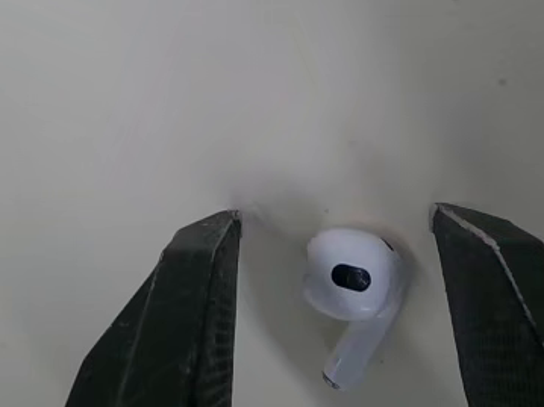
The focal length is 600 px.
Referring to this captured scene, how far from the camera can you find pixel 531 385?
0.065 metres

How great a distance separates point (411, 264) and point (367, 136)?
0.025 metres

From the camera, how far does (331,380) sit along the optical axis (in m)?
0.112

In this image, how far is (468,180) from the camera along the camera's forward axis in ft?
0.337

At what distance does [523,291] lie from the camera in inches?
2.67

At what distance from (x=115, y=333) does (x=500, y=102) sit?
0.071 meters

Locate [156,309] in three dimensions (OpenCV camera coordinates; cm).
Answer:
(-1.3, 1.2, 7.1)

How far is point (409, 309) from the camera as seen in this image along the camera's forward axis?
0.111m

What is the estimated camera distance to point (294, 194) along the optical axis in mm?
109

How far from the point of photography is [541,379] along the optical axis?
6.3cm

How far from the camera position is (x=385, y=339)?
0.370ft

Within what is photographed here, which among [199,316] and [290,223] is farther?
[290,223]

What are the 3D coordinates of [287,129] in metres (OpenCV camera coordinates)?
(0.003, -0.013, 0.106)

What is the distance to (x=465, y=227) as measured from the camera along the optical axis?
0.279 feet

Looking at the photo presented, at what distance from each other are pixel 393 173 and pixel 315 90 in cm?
2.0

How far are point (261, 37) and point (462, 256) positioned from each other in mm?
50

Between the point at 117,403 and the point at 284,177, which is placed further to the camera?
the point at 284,177

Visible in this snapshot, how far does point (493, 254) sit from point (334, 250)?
0.035m

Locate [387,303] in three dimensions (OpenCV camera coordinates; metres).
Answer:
(0.020, 0.018, 0.106)
